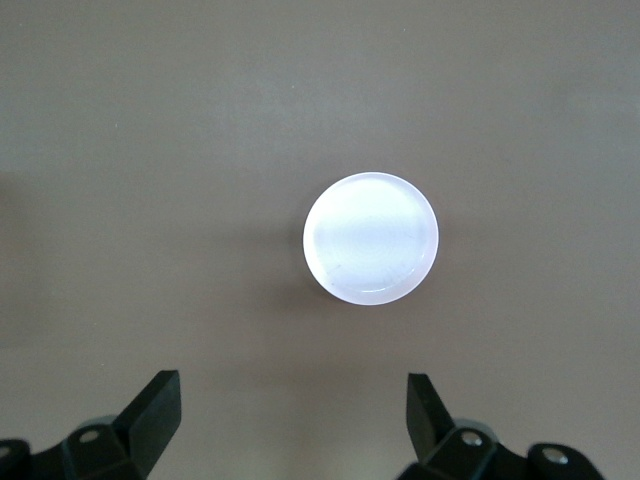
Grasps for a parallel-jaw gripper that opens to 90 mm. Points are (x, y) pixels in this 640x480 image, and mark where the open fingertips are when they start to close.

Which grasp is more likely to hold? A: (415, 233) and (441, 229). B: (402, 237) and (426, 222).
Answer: A

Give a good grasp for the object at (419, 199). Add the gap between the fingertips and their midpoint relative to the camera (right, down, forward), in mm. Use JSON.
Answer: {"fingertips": [[407, 211], [430, 194]], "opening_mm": 40, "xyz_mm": [133, -53, 534]}

